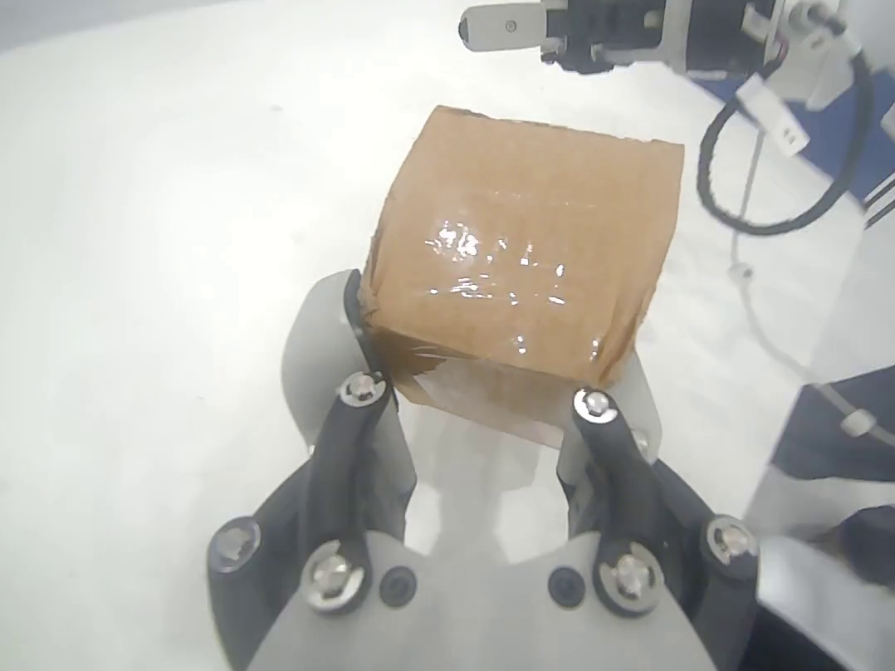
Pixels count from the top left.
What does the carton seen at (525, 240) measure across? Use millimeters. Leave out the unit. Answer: 75
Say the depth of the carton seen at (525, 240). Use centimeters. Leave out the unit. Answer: 10.5
